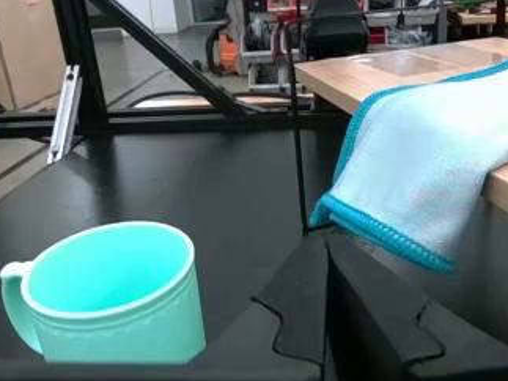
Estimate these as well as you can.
The gripper lines up with the turquoise cup by moving to the left.
The vertical direction in the image that takes the gripper away from the turquoise cup is up.
